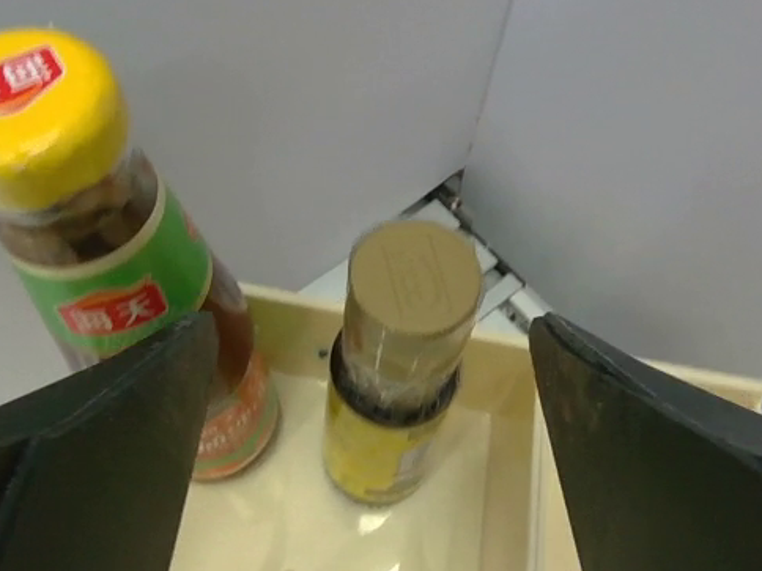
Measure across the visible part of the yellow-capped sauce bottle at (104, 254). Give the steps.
Actual size: about 3.5 cm
Edges: (35, 303), (178, 203)
Size in the image = sqrt((178 - 35)^2 + (303 - 203)^2) = 174 px
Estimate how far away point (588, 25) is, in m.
0.23
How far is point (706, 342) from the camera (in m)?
0.27
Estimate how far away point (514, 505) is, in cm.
20.5
